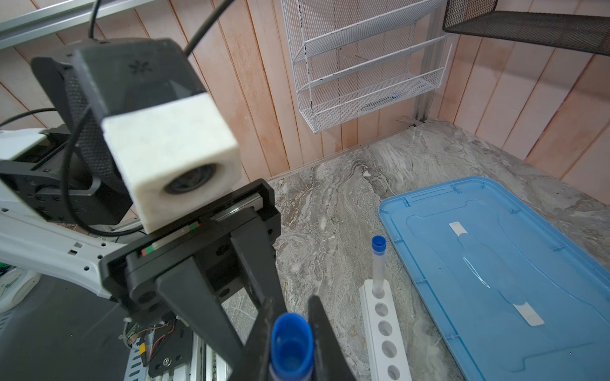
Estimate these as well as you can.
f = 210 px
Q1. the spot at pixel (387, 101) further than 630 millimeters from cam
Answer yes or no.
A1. No

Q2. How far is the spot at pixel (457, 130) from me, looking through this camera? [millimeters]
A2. ~583 millimeters

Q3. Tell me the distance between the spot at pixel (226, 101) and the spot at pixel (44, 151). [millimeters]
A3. ~401 millimeters

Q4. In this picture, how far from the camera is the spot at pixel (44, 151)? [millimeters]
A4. ~173 millimeters

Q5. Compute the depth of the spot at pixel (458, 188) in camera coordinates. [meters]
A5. ~0.452 meters

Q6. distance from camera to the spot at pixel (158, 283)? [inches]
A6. ~3.9 inches

